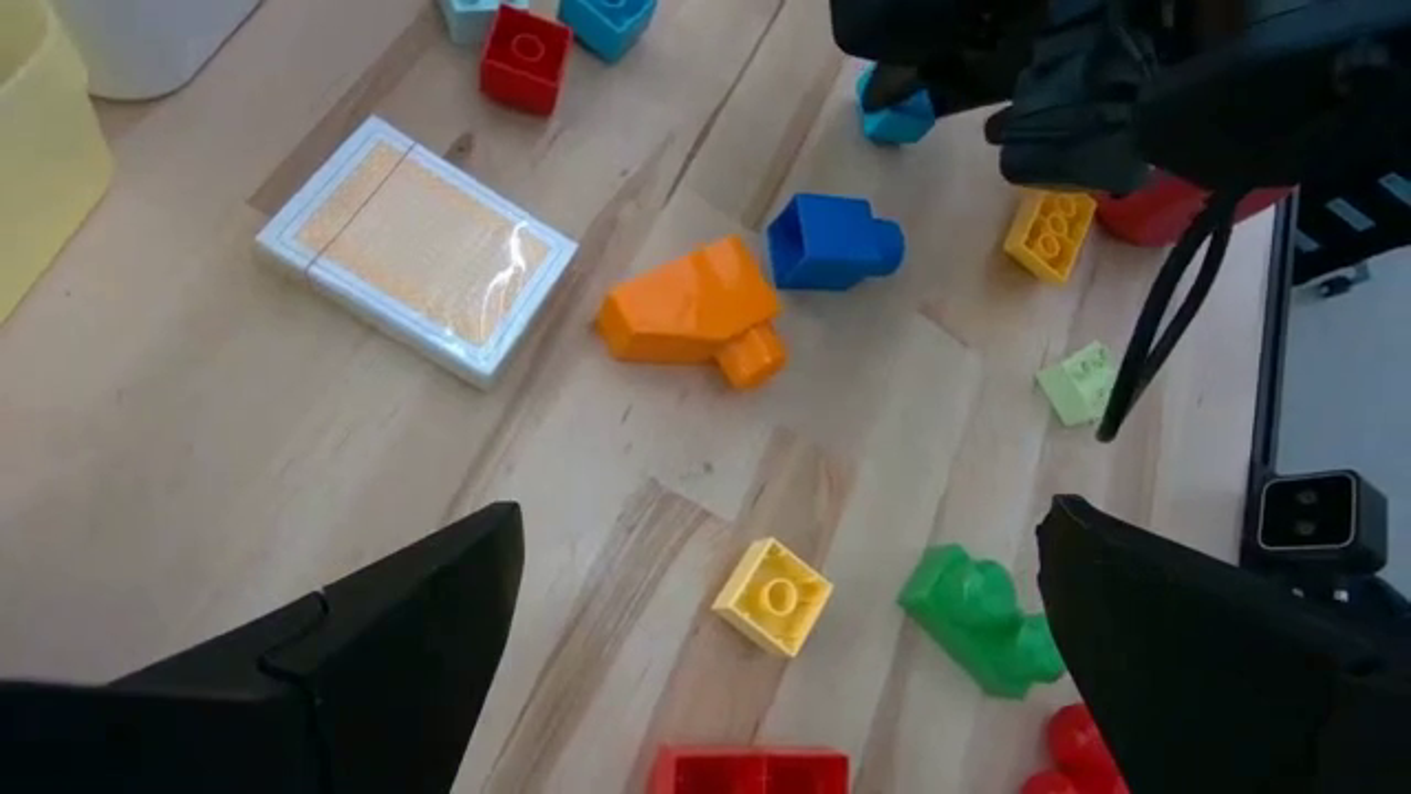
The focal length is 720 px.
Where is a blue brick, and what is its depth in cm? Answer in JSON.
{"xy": [834, 245], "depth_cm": 30.9}
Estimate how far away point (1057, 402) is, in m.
0.367
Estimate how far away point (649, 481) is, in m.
0.285
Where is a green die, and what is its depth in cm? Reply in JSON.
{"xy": [1074, 382], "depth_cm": 35.6}
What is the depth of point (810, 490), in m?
0.308
